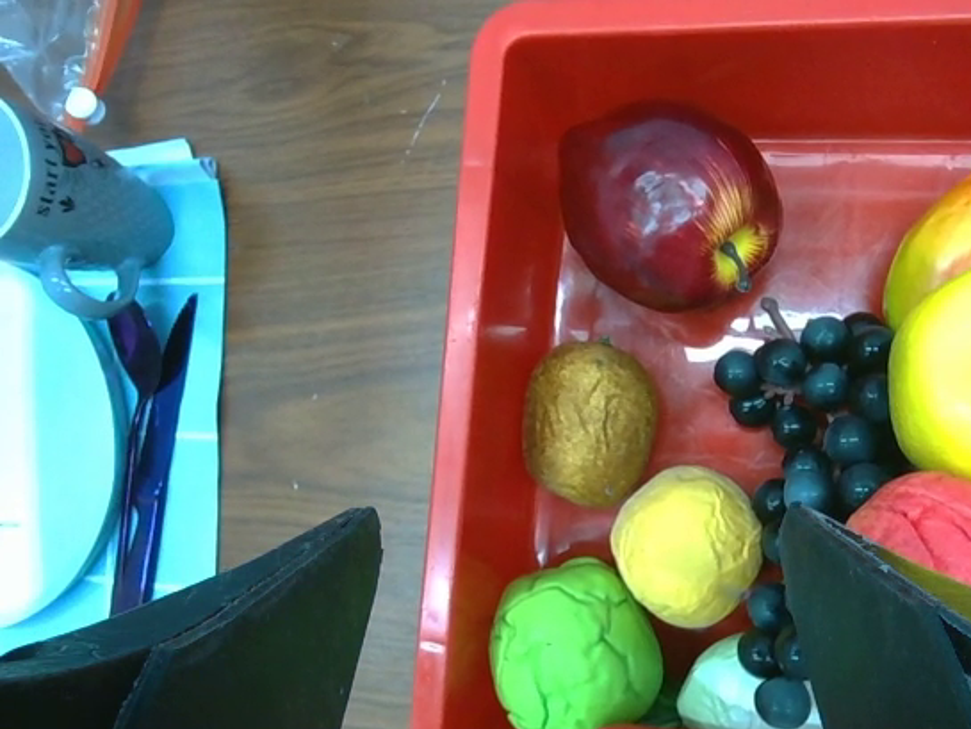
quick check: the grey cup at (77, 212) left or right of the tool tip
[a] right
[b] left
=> b
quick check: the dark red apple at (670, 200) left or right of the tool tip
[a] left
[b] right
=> b
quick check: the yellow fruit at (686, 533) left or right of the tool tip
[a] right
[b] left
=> a
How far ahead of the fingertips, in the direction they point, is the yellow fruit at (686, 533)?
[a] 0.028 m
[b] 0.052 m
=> b
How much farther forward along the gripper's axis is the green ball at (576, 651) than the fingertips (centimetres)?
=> 2.1 cm
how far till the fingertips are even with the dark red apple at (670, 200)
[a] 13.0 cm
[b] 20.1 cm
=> a
